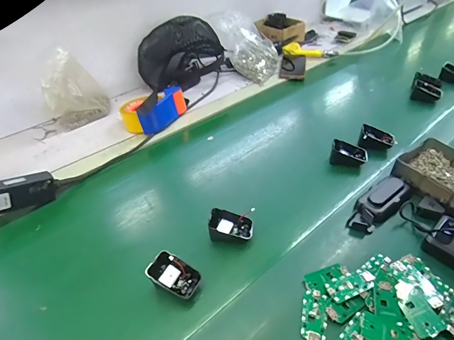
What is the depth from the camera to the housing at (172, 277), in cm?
42.5
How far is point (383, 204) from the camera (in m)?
0.51
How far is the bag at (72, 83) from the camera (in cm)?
74.8
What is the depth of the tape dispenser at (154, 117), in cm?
76.6
